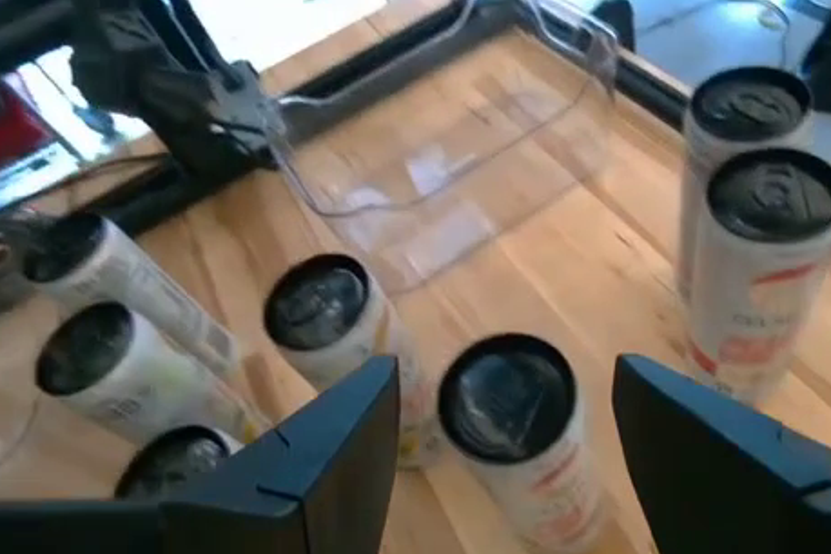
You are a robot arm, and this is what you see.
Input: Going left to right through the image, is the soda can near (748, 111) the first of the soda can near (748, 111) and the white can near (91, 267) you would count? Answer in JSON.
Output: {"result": "no"}
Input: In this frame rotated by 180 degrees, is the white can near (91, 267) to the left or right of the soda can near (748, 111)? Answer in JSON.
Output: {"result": "right"}
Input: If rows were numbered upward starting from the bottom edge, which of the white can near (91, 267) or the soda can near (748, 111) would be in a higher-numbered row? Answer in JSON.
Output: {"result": "the soda can"}
